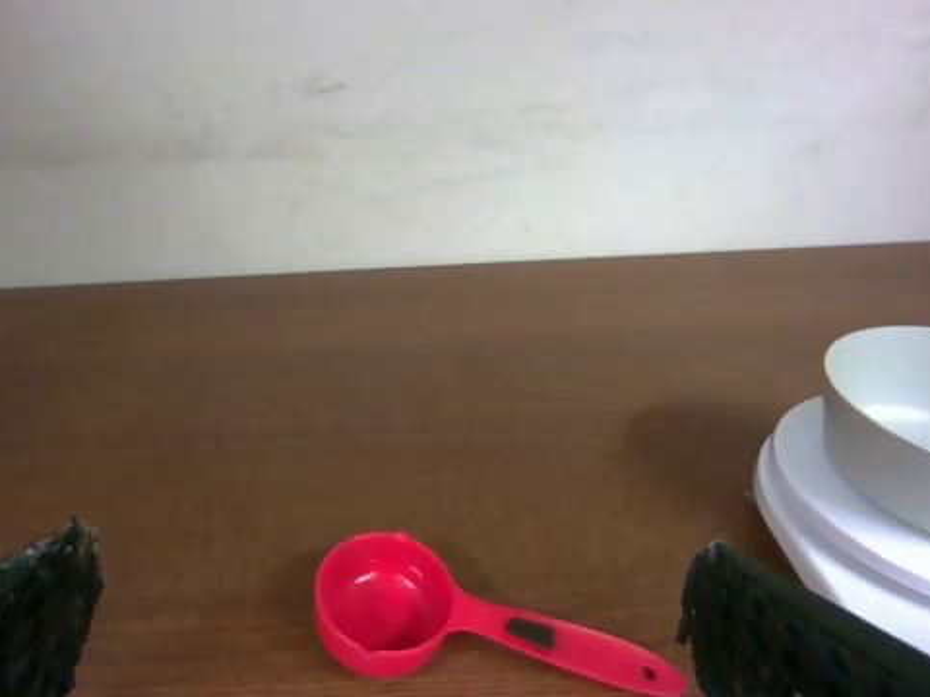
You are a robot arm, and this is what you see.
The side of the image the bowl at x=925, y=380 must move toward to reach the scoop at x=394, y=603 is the left.
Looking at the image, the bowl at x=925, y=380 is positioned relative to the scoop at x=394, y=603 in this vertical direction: up.
